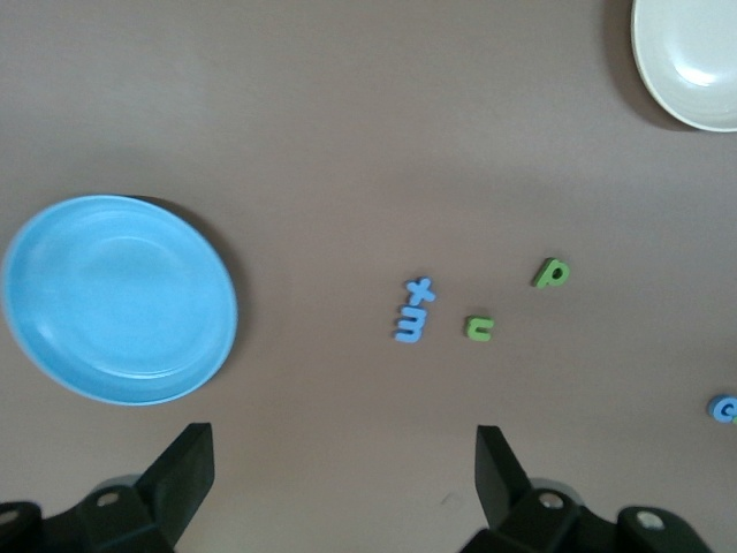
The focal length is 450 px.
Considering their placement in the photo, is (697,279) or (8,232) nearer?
(8,232)

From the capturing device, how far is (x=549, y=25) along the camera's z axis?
37.2 centimetres

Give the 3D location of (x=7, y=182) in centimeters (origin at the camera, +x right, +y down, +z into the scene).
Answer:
(-31.3, -8.5, 38.0)

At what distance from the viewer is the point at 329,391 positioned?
462 millimetres

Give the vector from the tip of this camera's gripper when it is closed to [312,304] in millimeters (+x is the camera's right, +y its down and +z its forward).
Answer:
(-47, -40, 268)

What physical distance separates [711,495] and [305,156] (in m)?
0.622

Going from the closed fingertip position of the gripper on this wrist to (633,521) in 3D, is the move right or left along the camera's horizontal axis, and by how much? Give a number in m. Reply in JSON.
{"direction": "right", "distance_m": 0.067}

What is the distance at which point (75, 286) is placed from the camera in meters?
0.403

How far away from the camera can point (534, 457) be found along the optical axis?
507 millimetres

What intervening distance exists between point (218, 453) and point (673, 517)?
18.25 inches

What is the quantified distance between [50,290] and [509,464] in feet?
1.433

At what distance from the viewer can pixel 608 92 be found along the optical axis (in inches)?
15.44

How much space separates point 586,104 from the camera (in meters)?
0.394

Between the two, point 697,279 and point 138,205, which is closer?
point 138,205

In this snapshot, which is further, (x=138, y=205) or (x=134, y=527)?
(x=138, y=205)

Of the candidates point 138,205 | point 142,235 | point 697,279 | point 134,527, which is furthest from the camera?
point 697,279

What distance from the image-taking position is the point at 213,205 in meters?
0.398

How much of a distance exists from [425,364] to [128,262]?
301 millimetres

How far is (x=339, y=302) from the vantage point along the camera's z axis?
0.434m

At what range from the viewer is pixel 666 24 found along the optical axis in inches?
14.30

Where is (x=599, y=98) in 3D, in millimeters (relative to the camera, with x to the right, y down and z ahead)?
(202, -163, 393)

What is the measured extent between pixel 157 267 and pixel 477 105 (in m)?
0.321

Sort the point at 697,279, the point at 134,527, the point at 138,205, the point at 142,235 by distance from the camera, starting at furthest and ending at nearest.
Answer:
1. the point at 697,279
2. the point at 142,235
3. the point at 138,205
4. the point at 134,527

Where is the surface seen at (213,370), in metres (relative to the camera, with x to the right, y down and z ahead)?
(-0.147, 0.083, 0.414)

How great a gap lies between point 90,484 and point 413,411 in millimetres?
358

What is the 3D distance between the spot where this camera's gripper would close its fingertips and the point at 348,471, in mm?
363

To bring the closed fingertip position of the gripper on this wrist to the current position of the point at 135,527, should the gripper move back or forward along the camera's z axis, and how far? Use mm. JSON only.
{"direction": "back", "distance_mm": 75}
